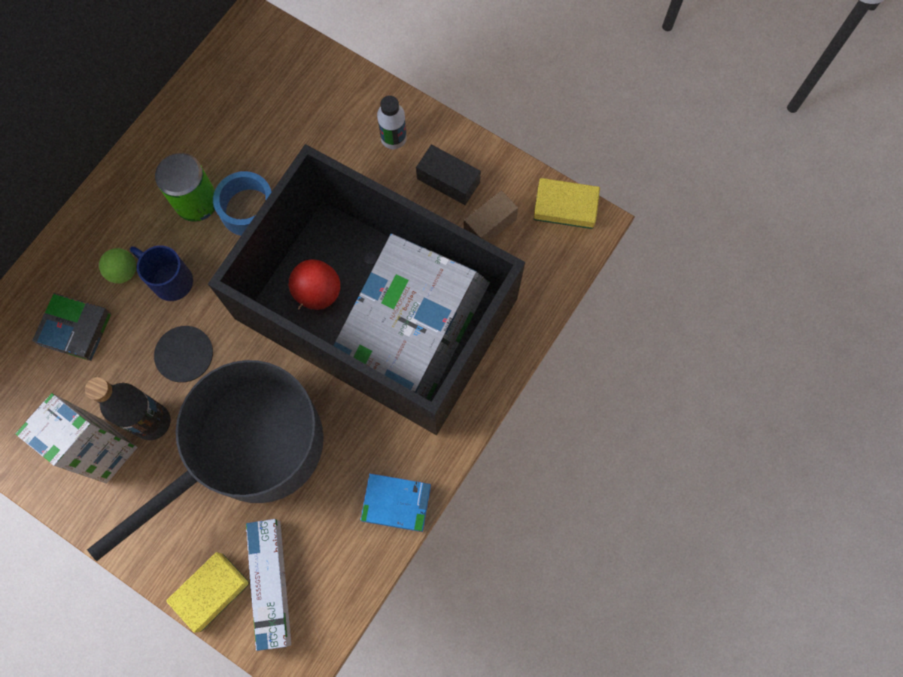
In this image, the depth of the sponge at (208,592) is roughly 1.3m.
distance from the spot at (691,624) to the spot at (454,447) is roughly 0.8m
The mug at (162,270) lies at roughly 1.5m from the camera.
From the lens, the pot at (238,441) is about 1.4m away.
The camera's distance to the spot at (691,624) is greater than its distance to the spot at (454,447) by 0.5m.
Out of the spot at (554,142) and the box at (268,584), closest to the camera is the box at (268,584).
Between the spot at (543,159) and the spot at (539,305), the greater distance from the camera belongs to the spot at (543,159).
